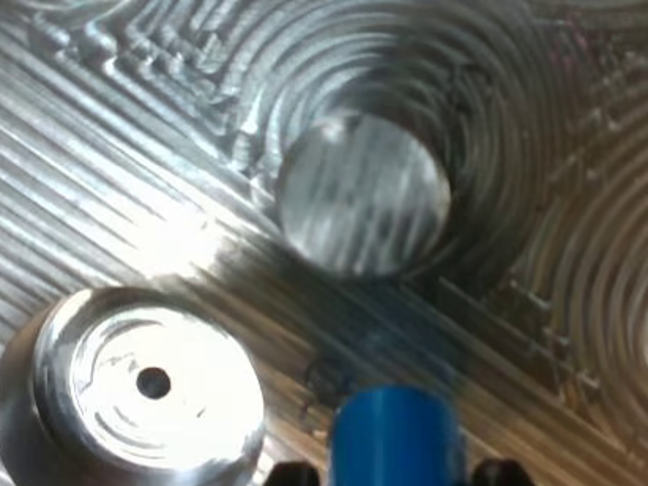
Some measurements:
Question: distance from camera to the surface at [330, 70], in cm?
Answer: I'd say 13.3 cm.

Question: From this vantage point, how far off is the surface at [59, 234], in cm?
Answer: The camera is 14.2 cm from the surface at [59, 234].

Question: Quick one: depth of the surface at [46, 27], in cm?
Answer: It's about 13.7 cm away.

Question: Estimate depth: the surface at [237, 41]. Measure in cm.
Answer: 13.3 cm.

